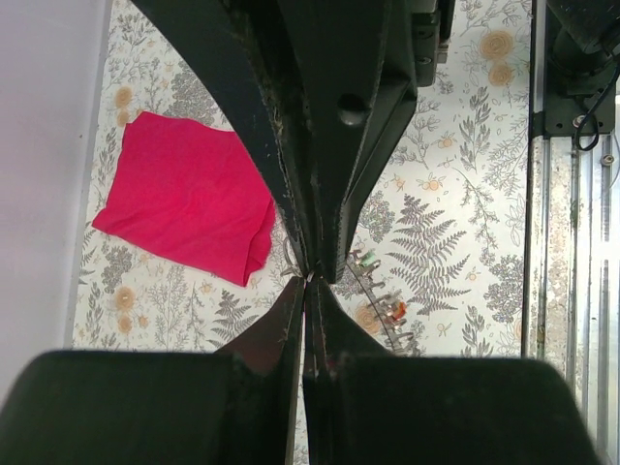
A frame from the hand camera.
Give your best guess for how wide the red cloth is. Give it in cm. 21.6 centimetres
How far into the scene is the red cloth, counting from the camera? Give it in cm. 58.3 centimetres
